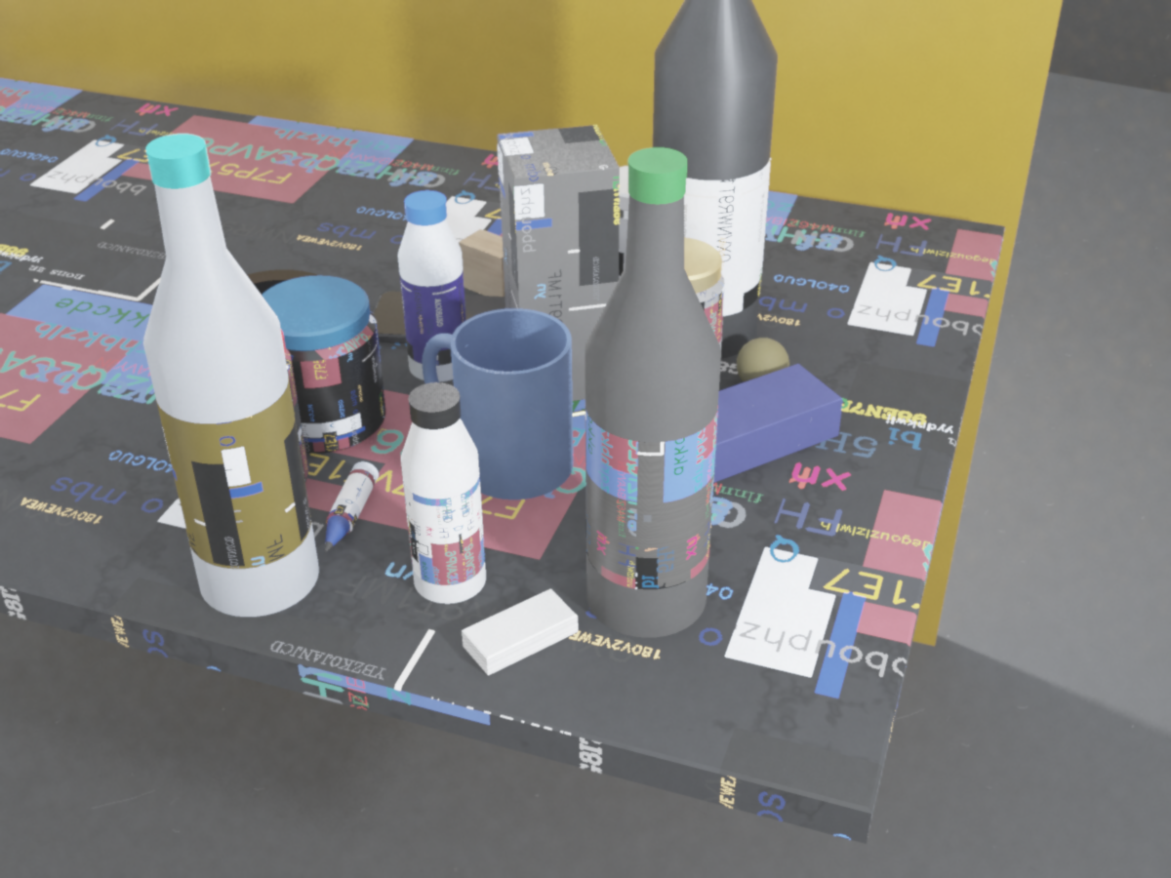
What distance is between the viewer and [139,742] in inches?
62.49

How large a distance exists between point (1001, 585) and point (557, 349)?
1.002 meters

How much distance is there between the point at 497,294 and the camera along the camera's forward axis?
1.186m

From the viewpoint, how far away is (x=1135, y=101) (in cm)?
296.5

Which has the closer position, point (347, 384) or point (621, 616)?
point (621, 616)

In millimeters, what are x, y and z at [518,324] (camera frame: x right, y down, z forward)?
(-46, -80, 984)

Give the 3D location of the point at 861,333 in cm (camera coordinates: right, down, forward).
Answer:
(22.3, -8.6, 114.6)

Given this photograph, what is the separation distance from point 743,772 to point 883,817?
778 millimetres

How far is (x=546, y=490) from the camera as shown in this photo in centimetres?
98.2

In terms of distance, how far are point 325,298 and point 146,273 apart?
310 millimetres

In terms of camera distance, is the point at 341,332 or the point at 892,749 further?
the point at 892,749

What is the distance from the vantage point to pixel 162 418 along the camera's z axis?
816mm

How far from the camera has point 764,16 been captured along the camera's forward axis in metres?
1.324

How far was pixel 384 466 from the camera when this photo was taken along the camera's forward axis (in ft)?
3.312

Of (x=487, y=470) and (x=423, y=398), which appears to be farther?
(x=487, y=470)

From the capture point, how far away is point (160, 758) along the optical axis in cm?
156.9

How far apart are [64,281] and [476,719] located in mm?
624
